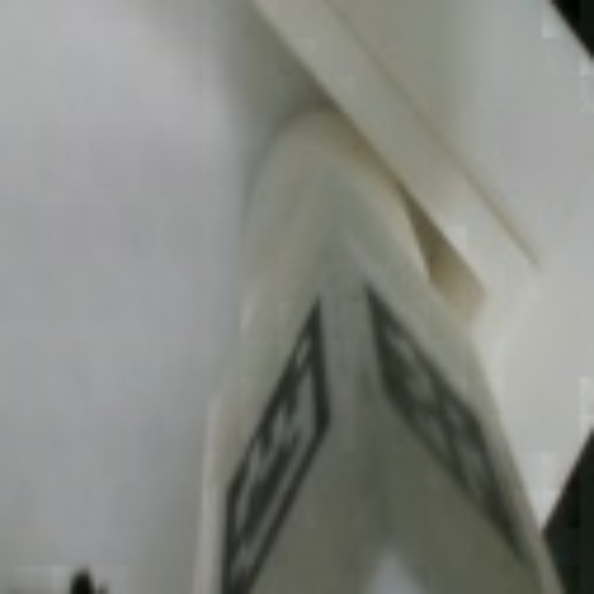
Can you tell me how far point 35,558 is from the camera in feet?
0.541

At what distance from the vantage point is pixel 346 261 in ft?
0.285

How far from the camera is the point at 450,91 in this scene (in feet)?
0.394

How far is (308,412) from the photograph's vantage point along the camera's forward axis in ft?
0.258

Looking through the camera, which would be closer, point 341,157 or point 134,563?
point 341,157

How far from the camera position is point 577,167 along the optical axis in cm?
12.3

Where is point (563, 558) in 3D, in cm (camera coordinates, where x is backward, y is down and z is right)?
(-17.6, 3.5, 6.4)

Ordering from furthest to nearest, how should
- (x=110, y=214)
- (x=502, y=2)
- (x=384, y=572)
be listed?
1. (x=110, y=214)
2. (x=502, y=2)
3. (x=384, y=572)

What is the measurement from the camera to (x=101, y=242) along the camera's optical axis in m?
0.151

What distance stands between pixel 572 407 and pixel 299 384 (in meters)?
0.074

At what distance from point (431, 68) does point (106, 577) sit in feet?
0.316

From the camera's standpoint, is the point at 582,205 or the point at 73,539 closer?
the point at 582,205

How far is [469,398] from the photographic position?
0.322ft

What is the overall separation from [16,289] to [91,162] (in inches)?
0.83

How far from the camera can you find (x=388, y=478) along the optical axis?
68 mm

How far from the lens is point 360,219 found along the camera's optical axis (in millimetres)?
100

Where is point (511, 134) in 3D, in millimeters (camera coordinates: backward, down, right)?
(-122, -15, 36)

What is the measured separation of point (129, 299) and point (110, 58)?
0.090ft

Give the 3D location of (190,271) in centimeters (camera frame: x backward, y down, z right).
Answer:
(-15.3, -0.3, -2.1)

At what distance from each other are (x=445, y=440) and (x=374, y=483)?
20 mm

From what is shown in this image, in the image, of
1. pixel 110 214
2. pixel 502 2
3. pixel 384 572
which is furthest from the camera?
pixel 110 214

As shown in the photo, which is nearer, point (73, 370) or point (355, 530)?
point (355, 530)

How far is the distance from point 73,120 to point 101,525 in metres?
0.050
